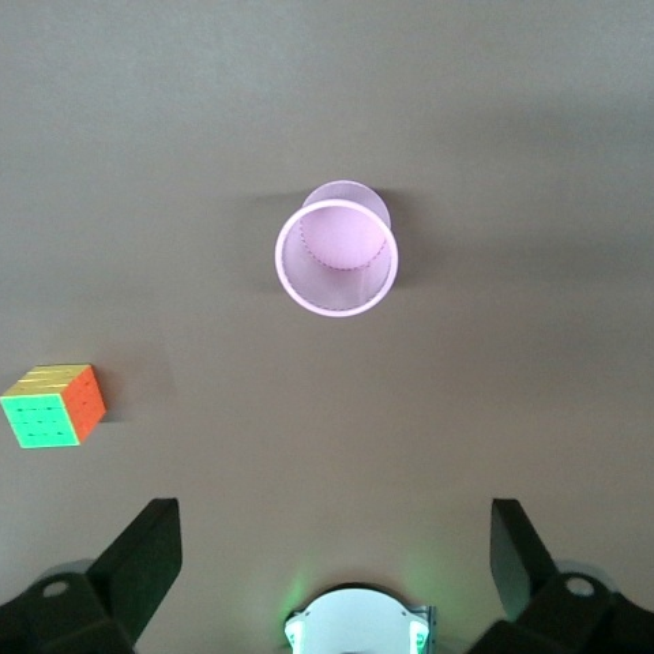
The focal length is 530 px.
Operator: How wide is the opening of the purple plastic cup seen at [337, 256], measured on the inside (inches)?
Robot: 3.3 inches
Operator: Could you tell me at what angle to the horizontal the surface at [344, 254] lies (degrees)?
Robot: 3°
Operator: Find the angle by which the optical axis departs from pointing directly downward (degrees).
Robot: 25°
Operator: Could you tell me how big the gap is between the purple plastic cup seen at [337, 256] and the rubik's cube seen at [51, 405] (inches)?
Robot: 9.9 inches
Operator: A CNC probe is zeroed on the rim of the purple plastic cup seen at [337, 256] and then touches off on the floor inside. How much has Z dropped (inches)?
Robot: 3.5 inches
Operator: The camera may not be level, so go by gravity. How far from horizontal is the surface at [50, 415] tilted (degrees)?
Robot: 0°
